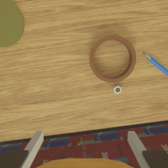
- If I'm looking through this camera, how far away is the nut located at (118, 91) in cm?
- around 39.8cm
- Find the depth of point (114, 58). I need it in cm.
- around 39.0cm
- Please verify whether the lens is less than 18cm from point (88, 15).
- no
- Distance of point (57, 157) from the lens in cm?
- around 96.6cm
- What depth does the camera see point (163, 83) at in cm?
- around 40.0cm
